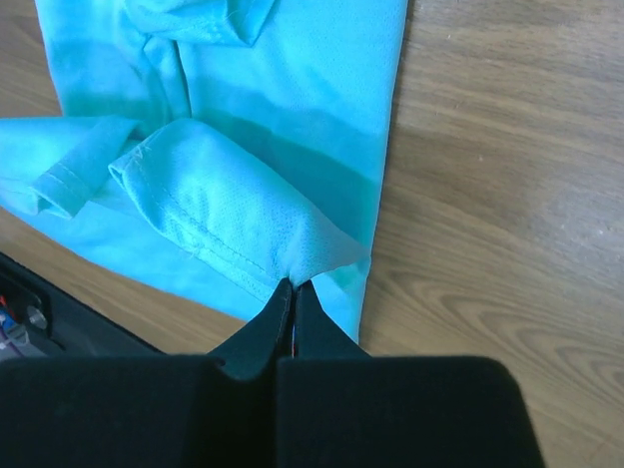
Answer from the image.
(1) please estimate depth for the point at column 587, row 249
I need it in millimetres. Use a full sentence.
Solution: The point at column 587, row 249 lies at roughly 171 mm from the camera.
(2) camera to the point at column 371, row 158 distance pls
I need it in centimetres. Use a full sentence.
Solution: From the lens, the point at column 371, row 158 is about 18.8 cm away.
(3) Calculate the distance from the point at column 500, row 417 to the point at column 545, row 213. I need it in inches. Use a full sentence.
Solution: Going straight from the point at column 500, row 417 to the point at column 545, row 213 covers 6.6 in.
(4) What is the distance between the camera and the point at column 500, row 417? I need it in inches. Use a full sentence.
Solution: In camera coordinates, the point at column 500, row 417 has a depth of 1.2 in.
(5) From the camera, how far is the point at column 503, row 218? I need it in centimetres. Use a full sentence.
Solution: The camera is separated from the point at column 503, row 218 by 18.1 cm.
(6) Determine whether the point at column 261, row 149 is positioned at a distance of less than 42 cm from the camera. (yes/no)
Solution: Yes.
